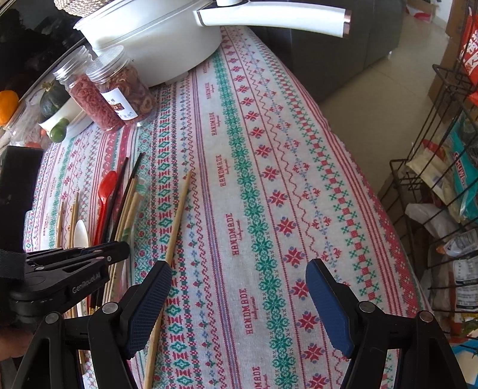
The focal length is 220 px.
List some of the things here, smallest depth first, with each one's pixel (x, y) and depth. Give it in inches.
1. clear jar with lid: [114, 74]; 8.0 in
2. clear jar with lid: [78, 98]; 8.8 in
3. wooden chopstick: [60, 218]; 9.8 in
4. red plastic spoon: [107, 186]; 9.9 in
5. white bowl: [79, 121]; 11.4 in

